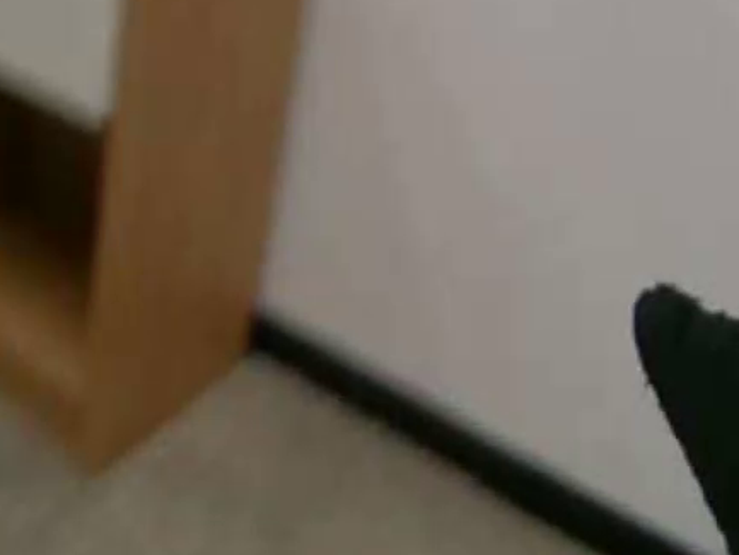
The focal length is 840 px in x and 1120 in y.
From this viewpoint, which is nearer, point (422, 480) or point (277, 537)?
point (277, 537)

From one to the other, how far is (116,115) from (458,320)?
0.435 metres

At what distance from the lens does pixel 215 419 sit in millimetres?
942

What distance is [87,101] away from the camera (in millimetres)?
712

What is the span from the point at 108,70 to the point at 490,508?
554 millimetres

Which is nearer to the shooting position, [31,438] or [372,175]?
[31,438]

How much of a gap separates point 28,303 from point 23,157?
0.920ft

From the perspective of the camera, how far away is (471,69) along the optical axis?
0.920 meters

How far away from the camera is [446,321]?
0.974 m

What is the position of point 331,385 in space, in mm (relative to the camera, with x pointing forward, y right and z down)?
(1038, -50, 100)

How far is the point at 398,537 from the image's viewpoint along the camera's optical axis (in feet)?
2.875

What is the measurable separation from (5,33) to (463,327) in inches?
21.22

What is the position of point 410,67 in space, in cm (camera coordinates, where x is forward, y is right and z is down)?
(94.5, 4.0, -17.3)

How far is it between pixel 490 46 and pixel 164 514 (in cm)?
49.4

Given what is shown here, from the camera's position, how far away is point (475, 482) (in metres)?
0.989

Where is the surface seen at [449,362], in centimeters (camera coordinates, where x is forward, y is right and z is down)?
(98.0, 8.7, 7.4)

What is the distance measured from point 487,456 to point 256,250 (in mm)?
325

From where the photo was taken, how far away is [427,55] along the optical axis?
3.069ft

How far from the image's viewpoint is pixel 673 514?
0.912 m

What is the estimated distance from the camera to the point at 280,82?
0.962m
